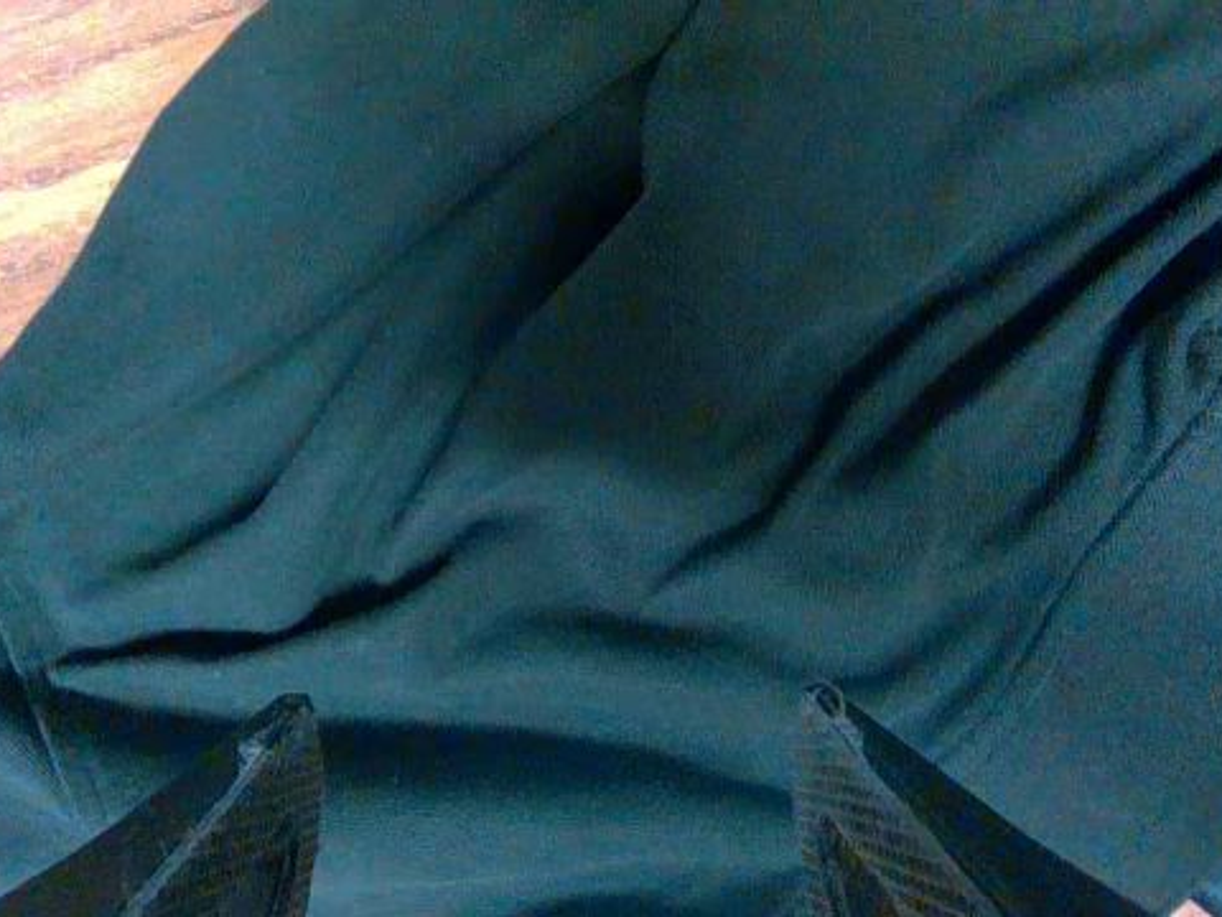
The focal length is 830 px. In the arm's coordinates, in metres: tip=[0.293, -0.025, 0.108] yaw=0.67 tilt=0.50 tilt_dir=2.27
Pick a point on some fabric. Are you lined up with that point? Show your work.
Fabric: at (645, 365)
Spot straight below the gripper: (558, 621)
Offset right in the picture ≈ 0.022 m
Offset up in the picture ≈ 0.067 m
Picture right, in the arm's axes = (cos(yaw), sin(yaw)) = (cos(0.67), sin(0.67)) = (0.784, 0.621)
Picture up, in the arm's axes = (-sin(yaw), cos(yaw)) = (-0.621, 0.784)
Move = offset right · picture right + offset up · picture up = 0.022 · (0.784, 0.621) + 0.067 · (-0.621, 0.784) = (-0.024, 0.066) m
Goal = tip + move = (0.293, -0.025) + (-0.024, 0.066) = (0.269, 0.041) m
Distance to move = √((-0.024)² + 0.066²) = 0.070 m
Lined up (within 0.02 m)? 0.070 ≥ 0.02, so no
